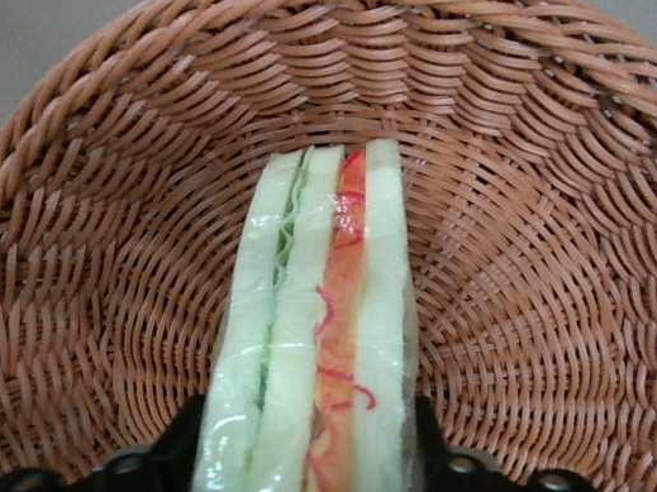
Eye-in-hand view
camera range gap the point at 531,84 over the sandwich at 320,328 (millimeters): 21
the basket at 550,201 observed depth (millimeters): 180
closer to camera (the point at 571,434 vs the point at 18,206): point at 18,206
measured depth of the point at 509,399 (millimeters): 193
